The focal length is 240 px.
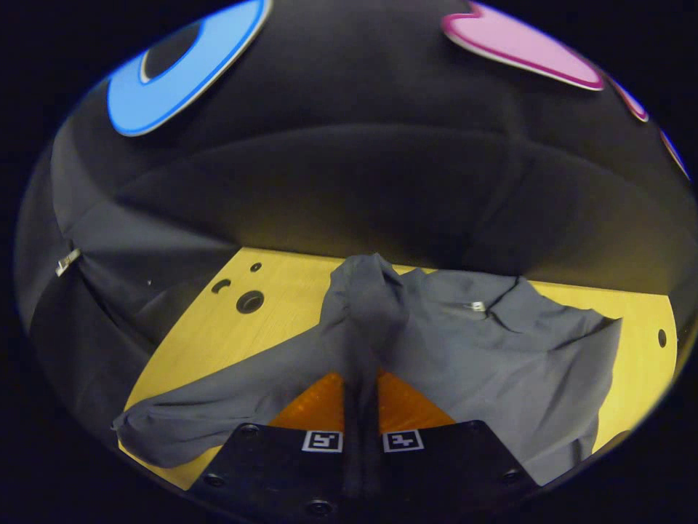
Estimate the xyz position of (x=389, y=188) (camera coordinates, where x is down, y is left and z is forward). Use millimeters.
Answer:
(-88, -42, 231)

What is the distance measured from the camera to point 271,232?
40.4 cm

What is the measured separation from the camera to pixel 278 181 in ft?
0.843

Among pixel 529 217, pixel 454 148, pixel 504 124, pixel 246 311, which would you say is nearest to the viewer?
pixel 504 124

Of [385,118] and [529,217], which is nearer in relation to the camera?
[385,118]

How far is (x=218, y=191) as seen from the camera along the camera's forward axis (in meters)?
0.297

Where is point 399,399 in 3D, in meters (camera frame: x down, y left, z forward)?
(0.080, -0.025, 0.098)

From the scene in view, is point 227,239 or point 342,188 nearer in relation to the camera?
point 342,188

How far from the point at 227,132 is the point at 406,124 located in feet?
0.595

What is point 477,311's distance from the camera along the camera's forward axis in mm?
298

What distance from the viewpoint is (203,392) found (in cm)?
22.4

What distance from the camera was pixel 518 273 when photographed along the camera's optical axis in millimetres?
311

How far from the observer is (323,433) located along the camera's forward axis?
6.5 centimetres

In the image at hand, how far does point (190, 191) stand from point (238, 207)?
0.099 metres

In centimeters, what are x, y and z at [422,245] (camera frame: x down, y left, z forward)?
(-2.7, -10.5, 32.0)

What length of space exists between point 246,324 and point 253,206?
23.7 cm

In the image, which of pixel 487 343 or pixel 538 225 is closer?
pixel 538 225

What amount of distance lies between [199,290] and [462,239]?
636 mm

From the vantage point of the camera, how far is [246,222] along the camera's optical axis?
384mm

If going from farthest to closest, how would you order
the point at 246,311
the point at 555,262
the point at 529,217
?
the point at 246,311 > the point at 555,262 > the point at 529,217

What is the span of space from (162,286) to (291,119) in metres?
0.630

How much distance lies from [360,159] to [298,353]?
281mm

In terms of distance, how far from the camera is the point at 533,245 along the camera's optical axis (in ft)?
0.780
